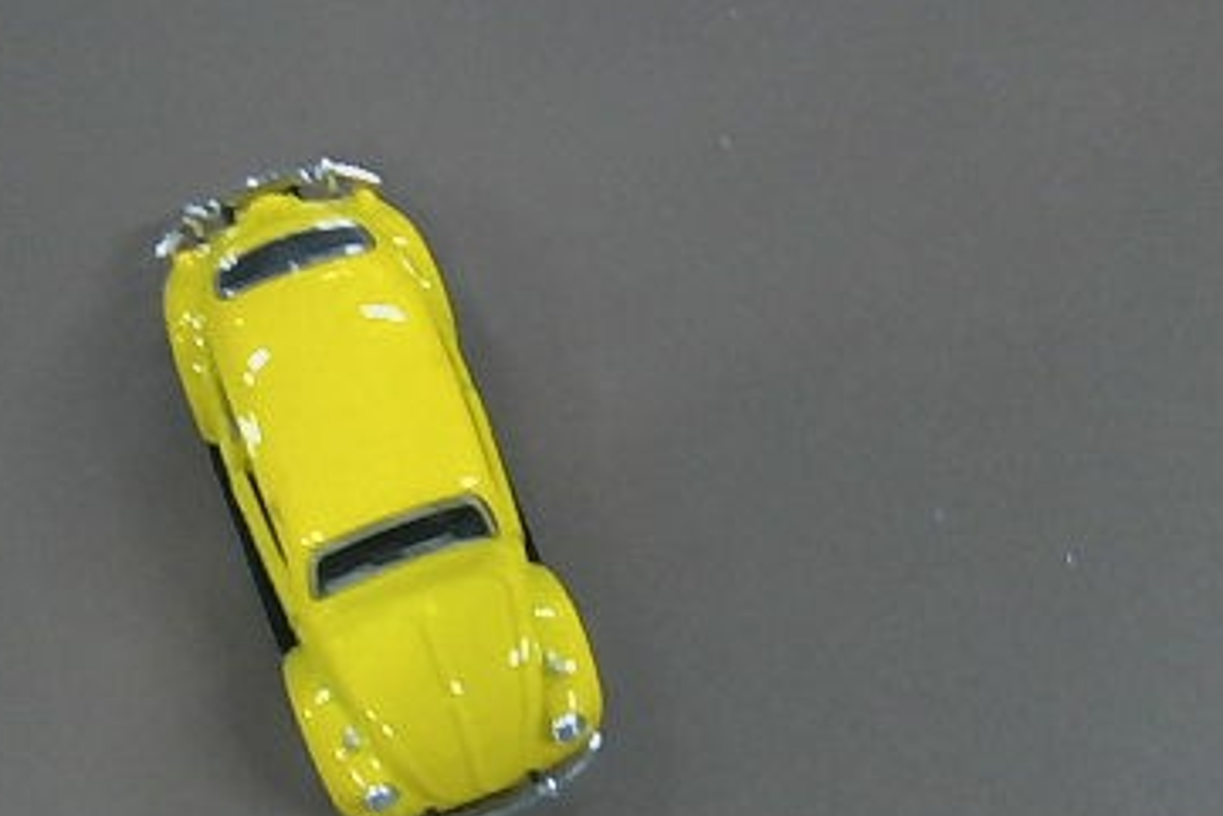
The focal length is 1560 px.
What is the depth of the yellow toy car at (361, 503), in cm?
25.6
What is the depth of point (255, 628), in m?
0.275
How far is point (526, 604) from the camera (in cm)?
24.9
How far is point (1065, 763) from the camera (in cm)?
27.1
